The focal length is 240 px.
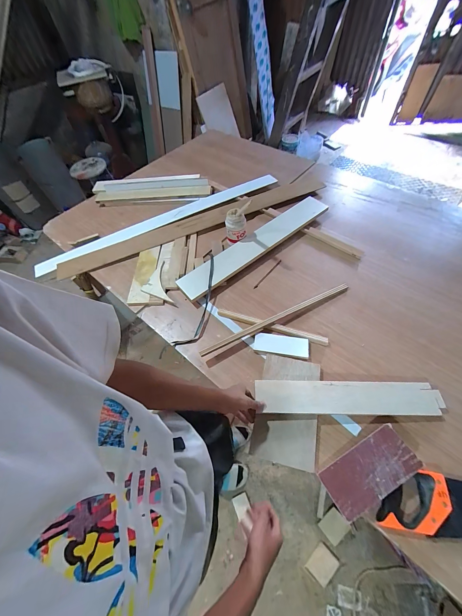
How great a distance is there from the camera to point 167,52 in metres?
1.542

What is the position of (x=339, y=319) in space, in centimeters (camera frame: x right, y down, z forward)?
(35.1, 3.5, 77.0)

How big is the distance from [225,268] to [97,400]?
2.208 ft

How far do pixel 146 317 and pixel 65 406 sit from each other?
622 mm

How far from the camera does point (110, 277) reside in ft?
3.088

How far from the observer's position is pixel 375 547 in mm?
984

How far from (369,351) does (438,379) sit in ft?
0.567

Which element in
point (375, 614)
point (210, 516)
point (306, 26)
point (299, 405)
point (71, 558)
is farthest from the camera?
point (306, 26)

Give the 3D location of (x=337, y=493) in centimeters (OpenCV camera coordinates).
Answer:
(22.9, 40.1, 51.7)

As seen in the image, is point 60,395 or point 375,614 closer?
point 60,395

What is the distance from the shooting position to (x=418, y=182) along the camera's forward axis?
7.151ft

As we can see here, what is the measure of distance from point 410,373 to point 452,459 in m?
0.201

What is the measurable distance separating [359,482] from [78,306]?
64.5 centimetres

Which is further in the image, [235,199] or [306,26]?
[306,26]

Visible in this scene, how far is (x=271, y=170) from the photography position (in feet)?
4.216

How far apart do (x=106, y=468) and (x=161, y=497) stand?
9.0cm

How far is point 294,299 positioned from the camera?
814 mm

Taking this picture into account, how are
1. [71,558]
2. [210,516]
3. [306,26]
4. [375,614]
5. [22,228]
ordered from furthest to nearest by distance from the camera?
[22,228]
[306,26]
[375,614]
[210,516]
[71,558]

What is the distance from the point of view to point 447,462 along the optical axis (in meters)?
0.546

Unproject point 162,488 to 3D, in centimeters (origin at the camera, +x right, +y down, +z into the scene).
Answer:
(-8.7, 22.8, 30.3)

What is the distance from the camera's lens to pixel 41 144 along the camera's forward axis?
5.777 ft

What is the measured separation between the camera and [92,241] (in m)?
1.023

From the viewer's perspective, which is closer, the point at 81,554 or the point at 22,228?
the point at 81,554
